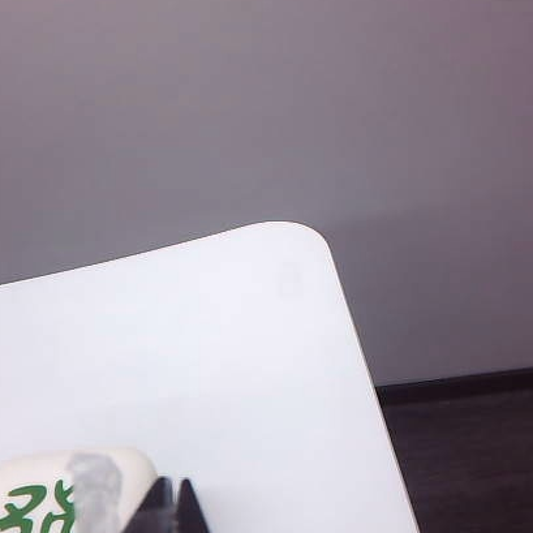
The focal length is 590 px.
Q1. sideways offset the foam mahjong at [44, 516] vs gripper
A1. 8.8 centimetres left.

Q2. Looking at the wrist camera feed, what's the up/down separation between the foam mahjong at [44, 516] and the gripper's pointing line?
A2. 19.1 centimetres down.

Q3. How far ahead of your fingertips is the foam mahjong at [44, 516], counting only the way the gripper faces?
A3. About 12.8 centimetres.

